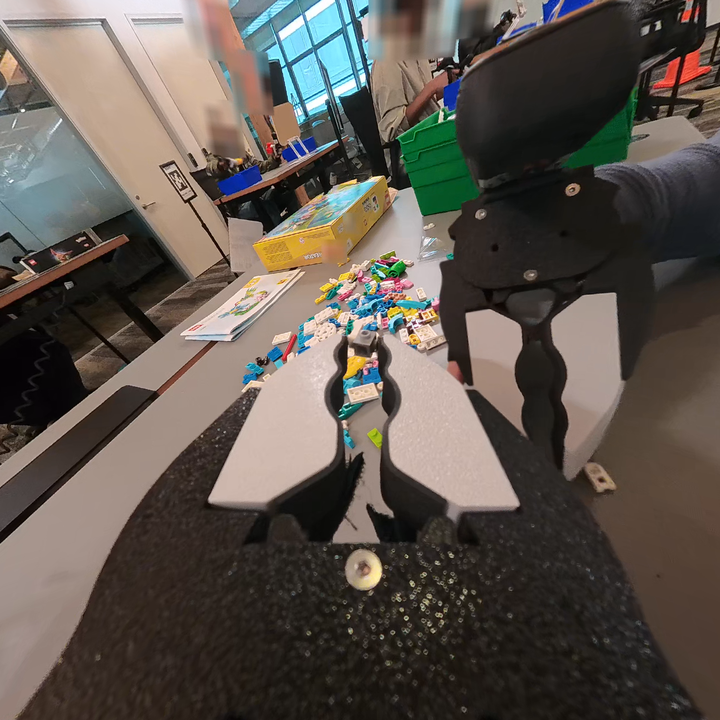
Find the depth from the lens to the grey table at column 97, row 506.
Maybe 27.2 centimetres.
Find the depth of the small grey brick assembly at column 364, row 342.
Maybe 13.4 centimetres.
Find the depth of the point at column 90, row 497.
Maybe 28.6 centimetres.
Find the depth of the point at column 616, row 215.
Maybe 13.6 centimetres.
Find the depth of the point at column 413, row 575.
Maybe 4.9 centimetres.
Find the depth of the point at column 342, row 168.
Maybe 455.8 centimetres.
